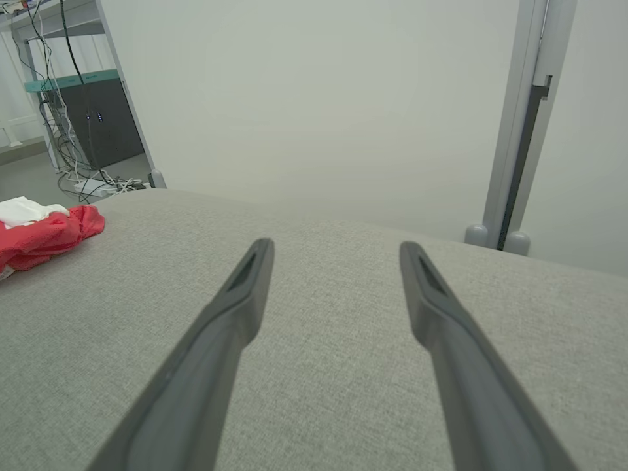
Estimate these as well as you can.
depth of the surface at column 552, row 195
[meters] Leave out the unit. 0.478
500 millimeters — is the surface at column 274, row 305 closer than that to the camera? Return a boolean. true
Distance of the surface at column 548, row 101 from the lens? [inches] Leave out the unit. 16.8
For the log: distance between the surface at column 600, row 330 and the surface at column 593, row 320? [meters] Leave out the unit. 0.011
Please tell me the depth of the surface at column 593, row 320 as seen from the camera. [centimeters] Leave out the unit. 21.6
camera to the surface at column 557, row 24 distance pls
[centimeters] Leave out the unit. 38.3
